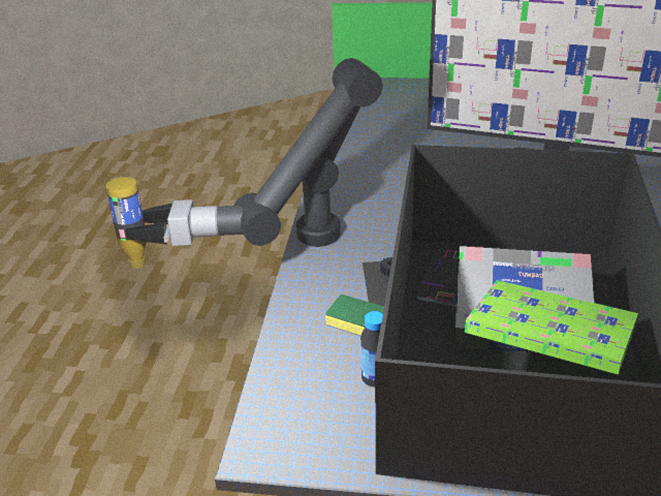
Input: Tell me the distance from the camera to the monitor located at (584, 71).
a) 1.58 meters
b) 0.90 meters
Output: a
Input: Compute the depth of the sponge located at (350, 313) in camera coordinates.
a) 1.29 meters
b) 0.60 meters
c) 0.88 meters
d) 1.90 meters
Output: a
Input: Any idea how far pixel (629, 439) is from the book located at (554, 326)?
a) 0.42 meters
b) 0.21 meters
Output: b
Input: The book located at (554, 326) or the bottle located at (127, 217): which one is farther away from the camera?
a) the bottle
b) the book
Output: a
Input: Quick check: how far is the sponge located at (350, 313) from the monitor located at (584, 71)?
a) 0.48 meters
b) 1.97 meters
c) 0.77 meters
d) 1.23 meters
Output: c
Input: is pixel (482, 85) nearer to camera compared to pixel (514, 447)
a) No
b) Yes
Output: a
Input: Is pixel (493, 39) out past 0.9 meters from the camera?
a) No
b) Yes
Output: b
